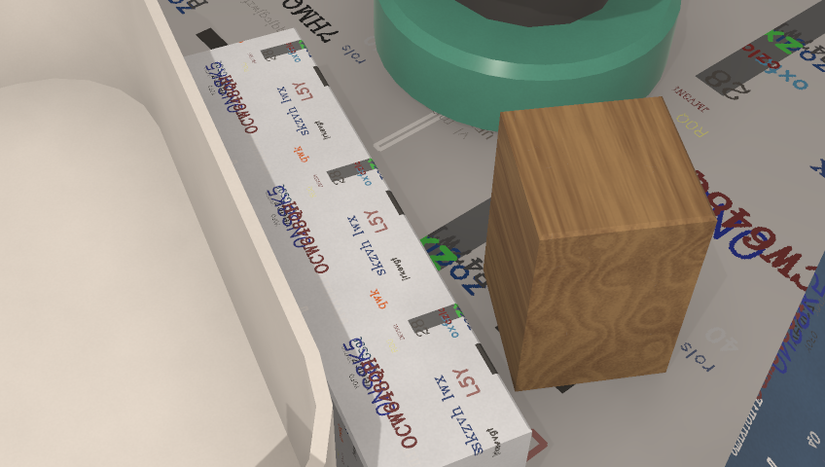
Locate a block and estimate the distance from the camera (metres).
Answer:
(592, 240), 0.305 metres

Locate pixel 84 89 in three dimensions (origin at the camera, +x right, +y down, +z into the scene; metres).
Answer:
(-0.127, -0.055, 0.440)

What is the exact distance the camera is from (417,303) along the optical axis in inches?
13.04

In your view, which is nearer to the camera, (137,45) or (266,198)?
(266,198)

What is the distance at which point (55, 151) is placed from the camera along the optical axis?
1.372 ft

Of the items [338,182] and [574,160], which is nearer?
[574,160]

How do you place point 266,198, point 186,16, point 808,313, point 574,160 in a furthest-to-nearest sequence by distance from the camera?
point 186,16
point 266,198
point 574,160
point 808,313

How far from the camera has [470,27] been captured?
0.419m

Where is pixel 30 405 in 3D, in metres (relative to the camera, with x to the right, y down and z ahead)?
(-0.116, 0.052, 0.348)

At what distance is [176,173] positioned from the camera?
1.353 feet

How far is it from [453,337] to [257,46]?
14.1 cm

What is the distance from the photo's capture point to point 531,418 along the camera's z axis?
352 millimetres

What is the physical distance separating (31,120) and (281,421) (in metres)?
0.166

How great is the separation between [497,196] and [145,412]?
126mm

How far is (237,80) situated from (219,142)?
0.082 meters

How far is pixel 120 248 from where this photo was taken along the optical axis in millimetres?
389

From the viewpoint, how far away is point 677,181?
315 millimetres

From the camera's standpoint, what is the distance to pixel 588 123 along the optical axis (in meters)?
0.329
